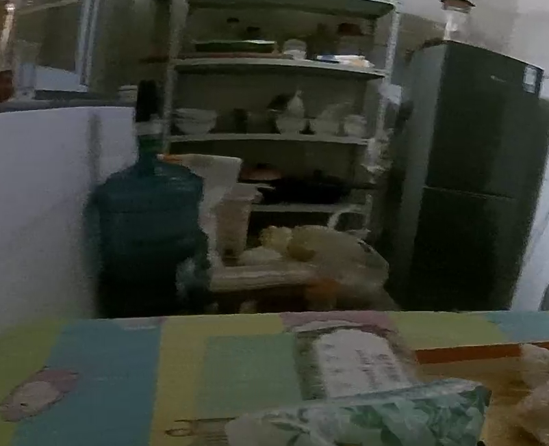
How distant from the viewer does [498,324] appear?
1.466ft

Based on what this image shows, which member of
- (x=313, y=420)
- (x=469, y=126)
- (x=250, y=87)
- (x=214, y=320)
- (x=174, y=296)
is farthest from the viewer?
(x=250, y=87)

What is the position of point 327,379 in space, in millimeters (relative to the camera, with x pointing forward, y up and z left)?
(252, -99, -33)

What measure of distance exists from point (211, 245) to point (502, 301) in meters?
1.690

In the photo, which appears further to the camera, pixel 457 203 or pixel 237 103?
pixel 237 103

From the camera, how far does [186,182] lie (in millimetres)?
980

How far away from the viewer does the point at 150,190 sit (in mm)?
942

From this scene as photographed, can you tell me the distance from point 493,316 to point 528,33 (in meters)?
2.404

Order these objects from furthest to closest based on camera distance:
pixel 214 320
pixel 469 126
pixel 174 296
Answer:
1. pixel 469 126
2. pixel 174 296
3. pixel 214 320

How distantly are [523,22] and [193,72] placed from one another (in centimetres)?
193.7

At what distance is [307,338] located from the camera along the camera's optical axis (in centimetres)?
30.9

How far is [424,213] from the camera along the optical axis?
6.214 ft

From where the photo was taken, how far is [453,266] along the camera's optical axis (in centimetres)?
197.5

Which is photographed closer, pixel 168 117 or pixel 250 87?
pixel 168 117

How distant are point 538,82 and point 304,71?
112.6 centimetres

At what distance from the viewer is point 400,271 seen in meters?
2.040

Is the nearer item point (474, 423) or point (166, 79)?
point (474, 423)

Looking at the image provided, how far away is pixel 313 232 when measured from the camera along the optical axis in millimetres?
1283

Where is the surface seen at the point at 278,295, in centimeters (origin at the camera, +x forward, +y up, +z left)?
(102.5, -17.8, -1.1)

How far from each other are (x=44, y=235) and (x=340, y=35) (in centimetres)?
188.8

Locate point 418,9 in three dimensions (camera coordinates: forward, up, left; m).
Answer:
(2.150, 1.306, -0.726)

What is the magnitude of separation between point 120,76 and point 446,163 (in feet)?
4.779

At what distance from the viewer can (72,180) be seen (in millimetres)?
816
